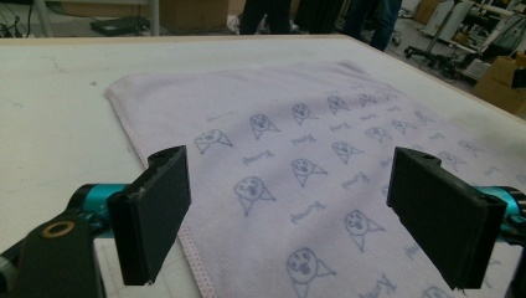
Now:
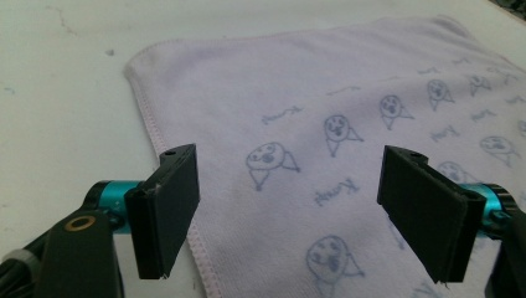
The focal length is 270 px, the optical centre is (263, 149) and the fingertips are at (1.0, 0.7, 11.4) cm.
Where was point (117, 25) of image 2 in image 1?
[98, 66]
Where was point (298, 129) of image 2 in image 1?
[231, 122]
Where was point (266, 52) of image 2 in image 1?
[211, 81]
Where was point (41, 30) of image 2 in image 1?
[39, 70]
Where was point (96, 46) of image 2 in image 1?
[82, 80]
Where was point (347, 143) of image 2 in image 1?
[268, 132]
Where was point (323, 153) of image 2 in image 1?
[250, 137]
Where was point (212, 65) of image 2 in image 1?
[171, 88]
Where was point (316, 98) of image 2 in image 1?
[246, 106]
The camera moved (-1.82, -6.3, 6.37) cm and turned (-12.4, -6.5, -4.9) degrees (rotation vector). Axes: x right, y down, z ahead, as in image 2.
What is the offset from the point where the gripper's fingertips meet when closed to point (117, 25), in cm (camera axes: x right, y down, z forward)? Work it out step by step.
Same point in image 1: (98, 66)
Lens distortion: small
Without the rotation = (98, 66) rotated by (12.4, 6.5, 4.9) degrees = (134, -10)
Shift in y = -10 - 25 = -35 px
Pixels from centre = -10 - 149 = -159 px
Depth = (focal length * move down - pixels from centre * move ahead) / shift = (270 * (-6.3) - (-159) * 6.37) / (-35) = (-1701 - (-1012.83)) / (-35) = -688.17 / (-35) = 19.7 cm
Right of the camera ~ -10.8 cm
Down from the camera ~ -9.1 cm
Offset = (right, down, depth) - fingertips = (-10.8, -9.1, 19.7) - (1.0, 0.7, 11.4) = (-11.8, -9.8, 8.3) cm
Would closing now pinch that exact spot? no
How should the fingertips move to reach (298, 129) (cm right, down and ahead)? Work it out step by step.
Same point in image 1: (231, 122)
Lens distortion: small
Without the rotation = (231, 122) rotated by (12.4, 6.5, 4.9) degrees = (266, 60)
Shift in y = 60 - 129 = -69 px
Pixels from centre = 60 - 149 = -89 px
Depth = (focal length * move down - pixels from centre * move ahead) / shift = (270 * (-6.3) - (-89) * 6.37) / (-69) = (-1701 - (-566.93)) / (-69) = -1134.07 / (-69) = 16.4 cm
Right of the camera = (x - centre x) * depth / focal length = (298 - 263) * 16.4 / 270 = 2.1 cm
Down from the camera = (y - centre y) * depth / focal length = (129 - 149) * 16.4 / 270 = -1.2 cm
Offset = (right, down, depth) - fingertips = (2.1, -1.2, 16.4) - (1.0, 0.7, 11.4) = (1.1, -1.9, 5.0) cm
Would closing now pinch that exact spot? no
